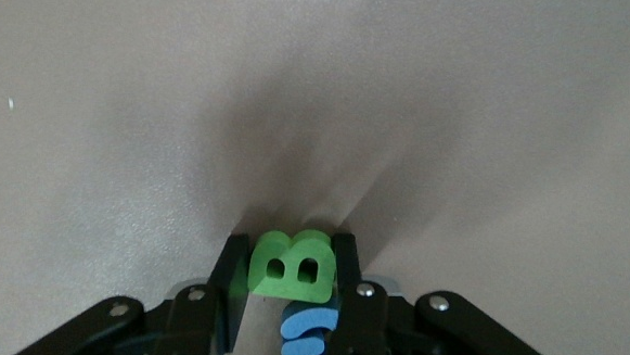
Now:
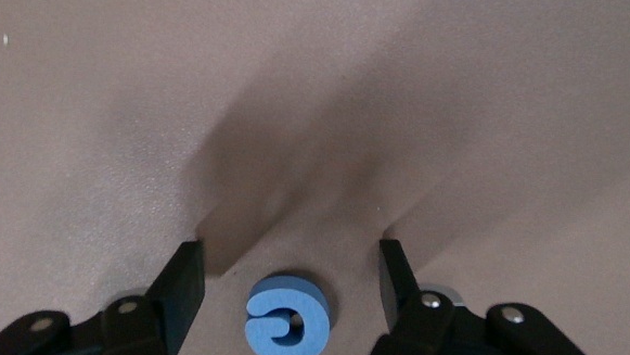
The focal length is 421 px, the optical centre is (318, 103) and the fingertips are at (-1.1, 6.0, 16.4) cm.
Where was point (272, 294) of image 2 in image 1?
[304, 316]
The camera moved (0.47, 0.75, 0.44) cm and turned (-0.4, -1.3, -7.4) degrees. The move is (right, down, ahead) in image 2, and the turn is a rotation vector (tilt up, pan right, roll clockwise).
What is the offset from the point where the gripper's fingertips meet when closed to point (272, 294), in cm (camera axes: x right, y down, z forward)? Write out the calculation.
In image 1: (304, 316)
Lens distortion: small
Without the rotation = (304, 316) rotated by (0.4, 1.3, 7.4) degrees = (287, 309)
Parallax in x = 287 - 272 = 15 px
Pixels from centre = 287 - 318 = -31 px
Depth = (focal length × move right - pixels from centre × move ahead) / parallax = (421 × 0.47 - (-31) × 0.44) / 15 = (197.87 - (-13.64)) / 15 = 211.51 / 15 = 14.1 cm
Right of the camera = (x - centre x) × depth / focal length = (272 - 318) × 14.1 / 421 = -1.5 cm
Down from the camera = (y - centre y) × depth / focal length = (294 - 103) × 14.1 / 421 = 6.4 cm
Offset = (right, down, depth) - fingertips = (-1.5, 6.4, 14.1) - (-1.1, 6.0, 16.4) = (-0.4, 0.4, -2.3) cm
Would closing now pinch that exact spot? yes
